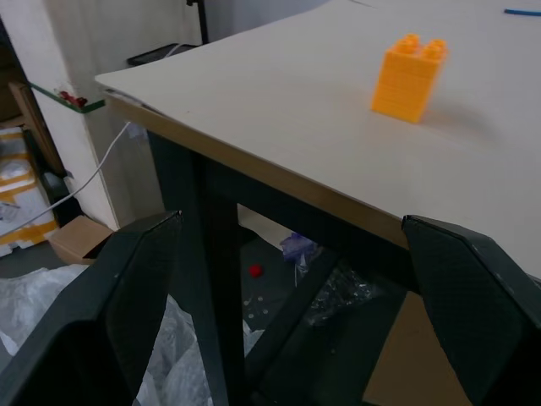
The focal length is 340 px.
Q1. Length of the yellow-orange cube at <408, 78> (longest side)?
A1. 2.0in

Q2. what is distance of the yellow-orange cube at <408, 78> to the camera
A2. 8.2in

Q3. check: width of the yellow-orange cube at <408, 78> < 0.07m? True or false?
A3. true

